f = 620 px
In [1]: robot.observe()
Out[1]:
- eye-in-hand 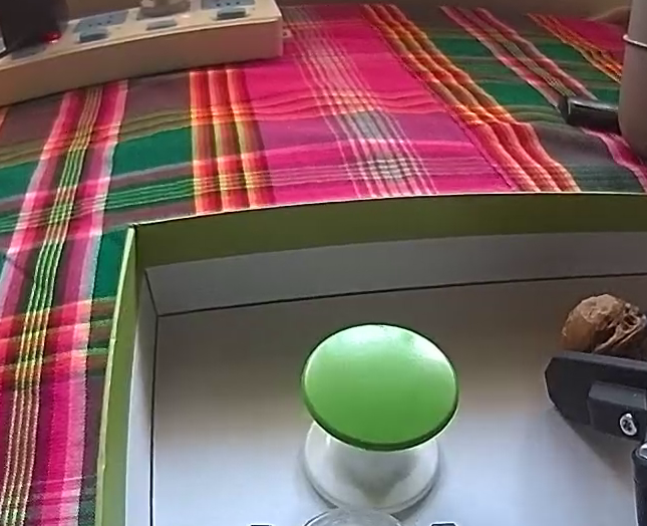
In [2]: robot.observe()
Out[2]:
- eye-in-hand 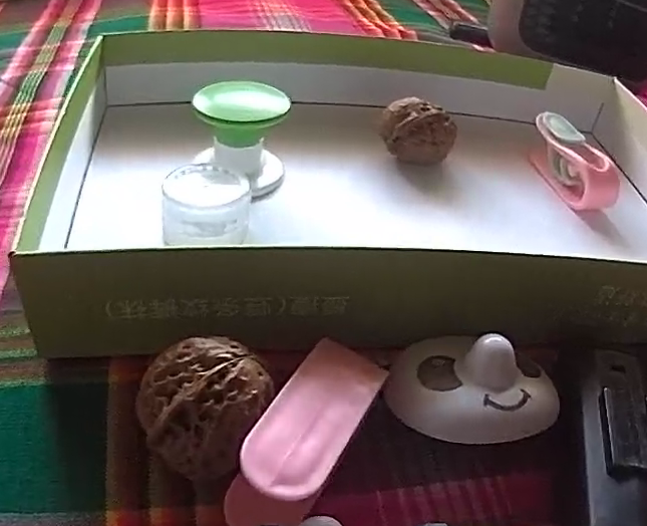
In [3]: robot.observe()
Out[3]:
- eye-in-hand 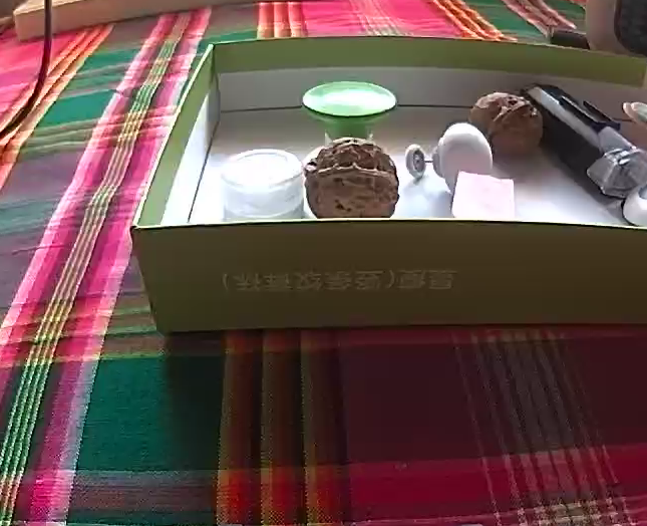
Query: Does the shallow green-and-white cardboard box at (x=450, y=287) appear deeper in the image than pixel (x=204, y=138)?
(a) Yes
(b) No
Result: b
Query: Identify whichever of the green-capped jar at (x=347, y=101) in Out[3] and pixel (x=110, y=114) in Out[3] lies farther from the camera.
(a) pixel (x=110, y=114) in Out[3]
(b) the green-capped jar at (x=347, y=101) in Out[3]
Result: a
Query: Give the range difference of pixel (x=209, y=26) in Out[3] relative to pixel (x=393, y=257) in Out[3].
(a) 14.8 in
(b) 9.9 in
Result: b
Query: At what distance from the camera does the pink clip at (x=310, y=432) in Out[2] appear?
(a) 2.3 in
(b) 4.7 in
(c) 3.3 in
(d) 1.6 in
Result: b
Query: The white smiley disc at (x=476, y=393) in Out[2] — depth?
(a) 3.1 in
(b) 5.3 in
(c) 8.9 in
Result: b
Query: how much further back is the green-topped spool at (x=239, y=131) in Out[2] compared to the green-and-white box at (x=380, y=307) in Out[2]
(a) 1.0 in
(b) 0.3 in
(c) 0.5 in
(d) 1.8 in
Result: d
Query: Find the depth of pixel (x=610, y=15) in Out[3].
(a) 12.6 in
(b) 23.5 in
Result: a
